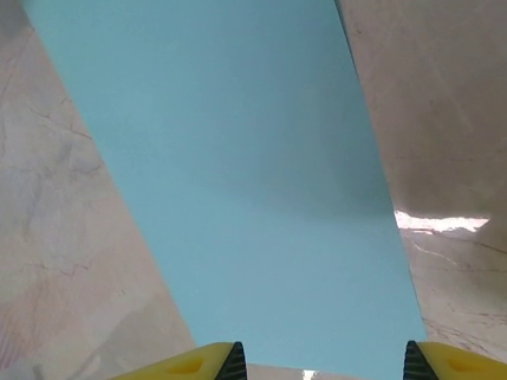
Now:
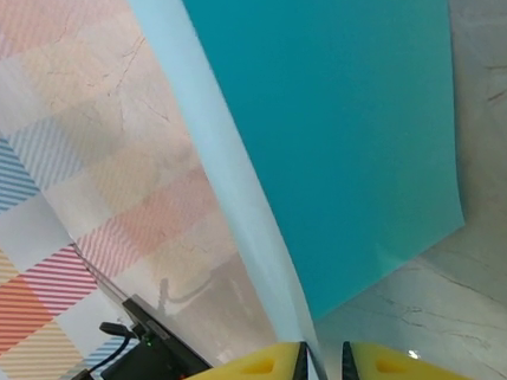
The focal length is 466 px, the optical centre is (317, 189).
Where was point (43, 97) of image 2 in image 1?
out of view
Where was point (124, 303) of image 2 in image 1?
out of view
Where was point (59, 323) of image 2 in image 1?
out of view
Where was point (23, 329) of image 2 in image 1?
out of view
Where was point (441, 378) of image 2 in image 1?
on the gripper
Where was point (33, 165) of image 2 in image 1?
out of view
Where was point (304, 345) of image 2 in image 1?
on the gripper
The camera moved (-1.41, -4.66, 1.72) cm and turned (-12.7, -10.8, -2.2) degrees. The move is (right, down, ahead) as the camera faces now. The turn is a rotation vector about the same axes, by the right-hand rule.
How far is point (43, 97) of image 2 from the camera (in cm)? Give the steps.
Same point in image 1: out of view, so can't triangulate
Estimated depth ≈ 29.2 cm
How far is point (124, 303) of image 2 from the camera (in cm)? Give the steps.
Same point in image 1: out of view, so can't triangulate
Estimated depth ≈ 52.7 cm
